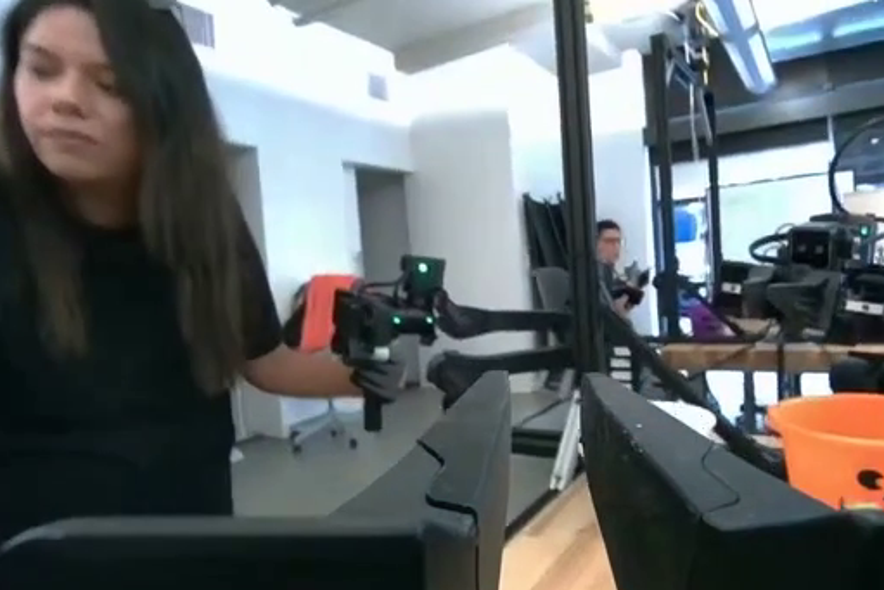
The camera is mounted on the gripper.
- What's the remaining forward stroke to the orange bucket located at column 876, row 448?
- approximately 10.9 inches
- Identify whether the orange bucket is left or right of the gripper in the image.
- right
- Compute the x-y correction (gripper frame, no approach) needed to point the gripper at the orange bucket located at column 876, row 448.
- 11.0 inches to the right, 8.0 inches down
